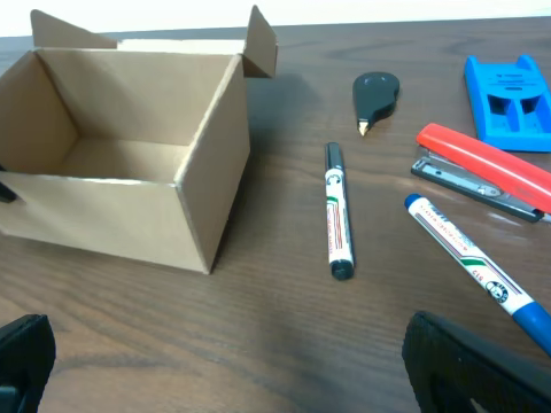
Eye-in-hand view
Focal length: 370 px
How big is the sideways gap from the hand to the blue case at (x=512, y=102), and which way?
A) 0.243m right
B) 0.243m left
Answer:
A
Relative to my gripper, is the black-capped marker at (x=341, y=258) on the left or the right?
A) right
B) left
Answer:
A
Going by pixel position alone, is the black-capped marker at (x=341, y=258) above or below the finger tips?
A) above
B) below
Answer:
A
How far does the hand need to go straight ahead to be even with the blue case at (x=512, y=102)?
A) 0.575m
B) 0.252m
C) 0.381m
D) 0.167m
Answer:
B
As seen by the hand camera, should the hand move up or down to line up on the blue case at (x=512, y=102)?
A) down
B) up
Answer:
B
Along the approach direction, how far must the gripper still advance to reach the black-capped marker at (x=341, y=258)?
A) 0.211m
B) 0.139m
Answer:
B
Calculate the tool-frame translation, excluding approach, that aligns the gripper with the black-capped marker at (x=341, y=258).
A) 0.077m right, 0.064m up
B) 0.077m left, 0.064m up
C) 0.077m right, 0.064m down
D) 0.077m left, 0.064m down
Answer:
C
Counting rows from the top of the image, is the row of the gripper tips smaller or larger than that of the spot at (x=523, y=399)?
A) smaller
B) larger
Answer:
A
